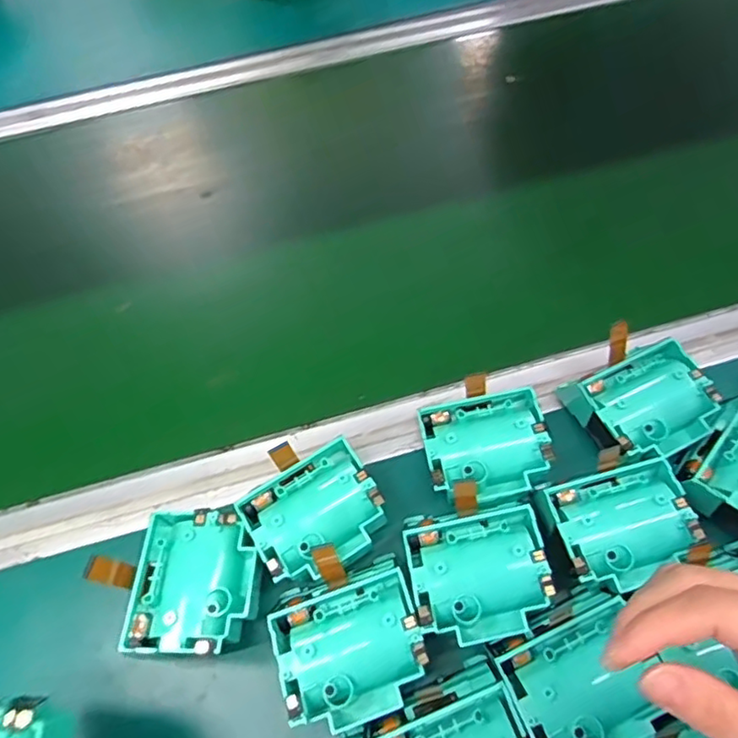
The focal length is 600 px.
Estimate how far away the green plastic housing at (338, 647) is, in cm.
32.2
